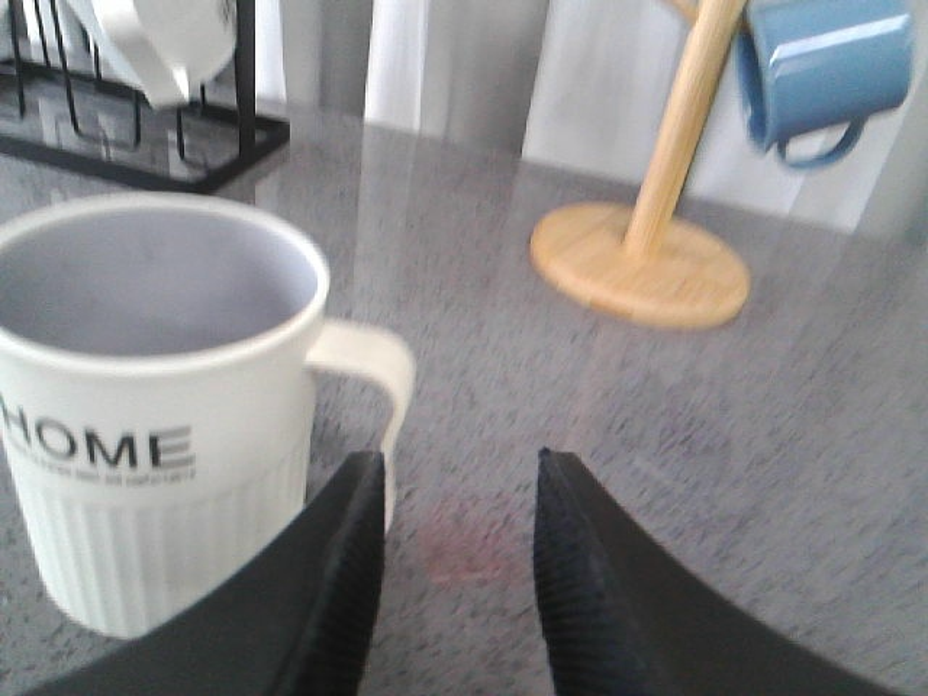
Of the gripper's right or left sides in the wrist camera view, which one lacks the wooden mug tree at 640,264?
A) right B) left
B)

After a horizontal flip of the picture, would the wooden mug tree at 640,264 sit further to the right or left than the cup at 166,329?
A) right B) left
B)

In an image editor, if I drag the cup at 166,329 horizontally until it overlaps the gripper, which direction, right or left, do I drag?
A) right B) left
A)

